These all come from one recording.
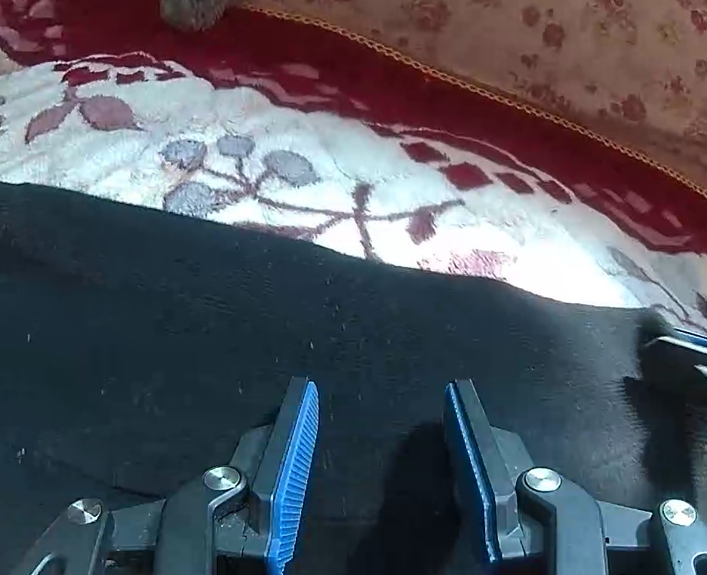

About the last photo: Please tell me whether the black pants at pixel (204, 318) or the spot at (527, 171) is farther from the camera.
spot at (527, 171)
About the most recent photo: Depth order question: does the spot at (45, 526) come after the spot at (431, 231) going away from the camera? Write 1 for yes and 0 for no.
0
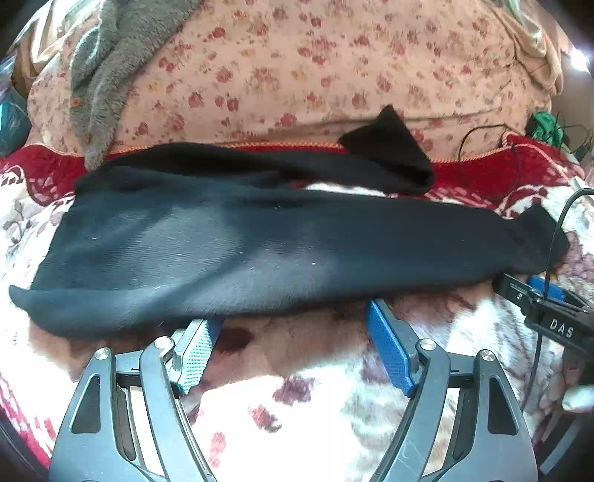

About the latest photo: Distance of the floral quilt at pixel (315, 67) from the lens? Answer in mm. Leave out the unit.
285
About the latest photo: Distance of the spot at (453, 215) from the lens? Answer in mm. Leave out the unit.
187
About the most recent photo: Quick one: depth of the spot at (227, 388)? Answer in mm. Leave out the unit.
103
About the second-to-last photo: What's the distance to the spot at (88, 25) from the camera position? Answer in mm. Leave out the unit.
305
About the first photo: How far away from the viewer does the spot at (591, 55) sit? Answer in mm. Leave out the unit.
311
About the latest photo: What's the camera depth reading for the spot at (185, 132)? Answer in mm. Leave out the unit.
314
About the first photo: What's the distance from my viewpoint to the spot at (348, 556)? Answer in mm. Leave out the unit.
96
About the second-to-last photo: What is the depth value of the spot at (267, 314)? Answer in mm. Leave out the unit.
137
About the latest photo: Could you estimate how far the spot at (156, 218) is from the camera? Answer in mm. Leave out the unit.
170
